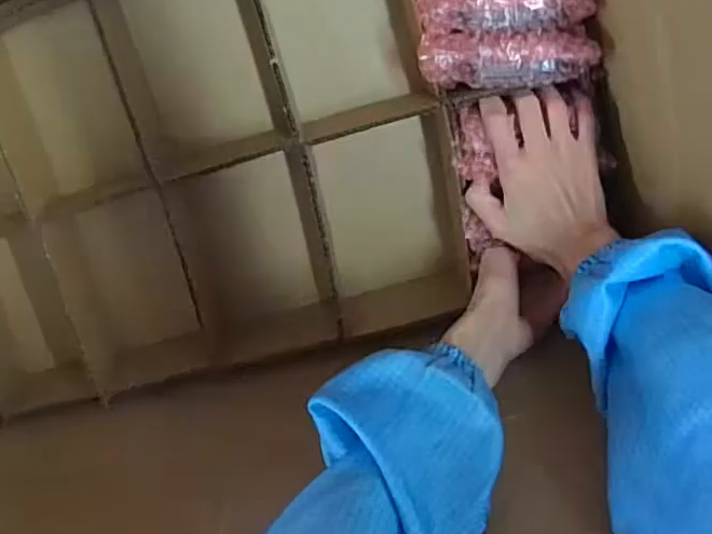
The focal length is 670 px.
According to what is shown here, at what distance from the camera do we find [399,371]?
1.270ft

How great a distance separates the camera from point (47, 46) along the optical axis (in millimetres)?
528

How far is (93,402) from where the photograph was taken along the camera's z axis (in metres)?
0.56

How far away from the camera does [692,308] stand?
32.9 centimetres

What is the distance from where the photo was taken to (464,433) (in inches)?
14.59

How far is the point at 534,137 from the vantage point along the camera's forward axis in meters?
0.48

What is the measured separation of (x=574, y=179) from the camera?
47.2 cm

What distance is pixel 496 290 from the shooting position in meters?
0.47

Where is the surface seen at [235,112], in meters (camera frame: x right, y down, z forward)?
(-0.103, -0.135, 0.565)

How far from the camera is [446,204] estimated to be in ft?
1.95
